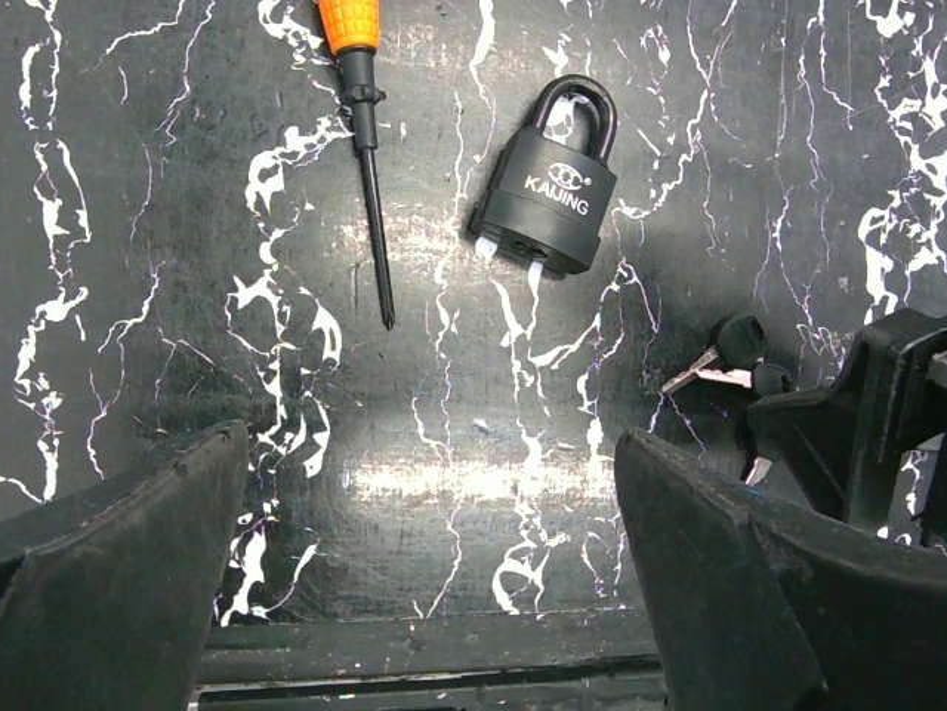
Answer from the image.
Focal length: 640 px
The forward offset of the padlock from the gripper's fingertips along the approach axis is 5.8 in.
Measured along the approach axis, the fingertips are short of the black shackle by 8.2 in.
